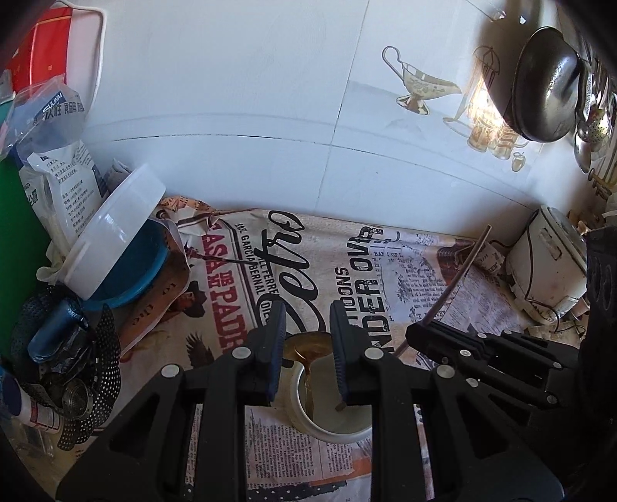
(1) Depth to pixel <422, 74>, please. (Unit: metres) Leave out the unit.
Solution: 0.222
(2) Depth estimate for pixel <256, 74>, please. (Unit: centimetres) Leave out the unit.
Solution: 22.0
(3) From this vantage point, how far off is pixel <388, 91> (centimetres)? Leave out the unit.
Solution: 24.4
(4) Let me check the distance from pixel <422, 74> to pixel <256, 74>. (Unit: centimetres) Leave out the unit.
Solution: 21.3
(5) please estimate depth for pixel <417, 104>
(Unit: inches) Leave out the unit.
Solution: 10.1
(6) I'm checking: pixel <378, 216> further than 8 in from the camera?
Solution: yes
